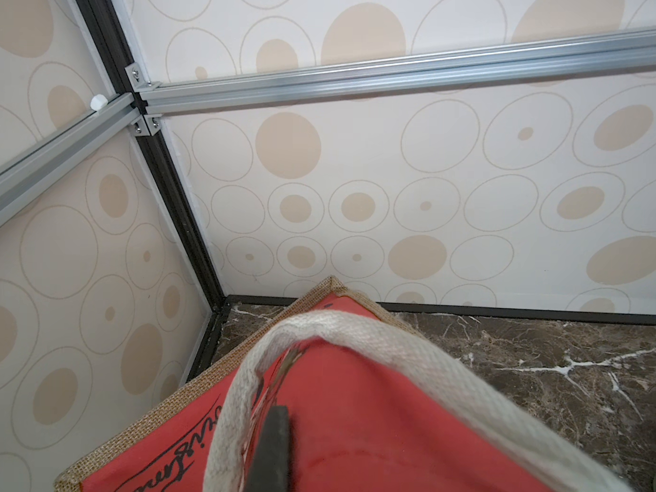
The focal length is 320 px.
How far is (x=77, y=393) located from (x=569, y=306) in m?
0.841

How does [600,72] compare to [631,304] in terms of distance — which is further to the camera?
[631,304]

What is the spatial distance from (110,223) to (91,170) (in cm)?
7.2

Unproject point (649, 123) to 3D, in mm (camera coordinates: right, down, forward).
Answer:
(406, -146, 464)

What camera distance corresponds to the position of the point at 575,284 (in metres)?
0.647

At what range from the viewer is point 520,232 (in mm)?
585

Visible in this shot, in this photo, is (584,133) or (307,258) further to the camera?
(307,258)

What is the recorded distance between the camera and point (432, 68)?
40.3 centimetres

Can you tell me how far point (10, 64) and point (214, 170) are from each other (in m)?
0.283

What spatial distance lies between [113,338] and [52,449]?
0.446 feet

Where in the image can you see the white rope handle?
(355, 328)

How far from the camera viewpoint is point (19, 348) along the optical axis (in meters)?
0.291

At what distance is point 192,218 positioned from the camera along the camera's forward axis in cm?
58.2

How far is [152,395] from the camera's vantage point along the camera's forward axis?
0.514 metres

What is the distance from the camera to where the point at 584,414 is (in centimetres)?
52.1

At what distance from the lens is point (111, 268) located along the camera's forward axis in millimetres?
420

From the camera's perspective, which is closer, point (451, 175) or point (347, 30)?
point (347, 30)

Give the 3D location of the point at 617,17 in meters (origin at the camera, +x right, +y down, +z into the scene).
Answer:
(0.308, -0.230, 0.388)
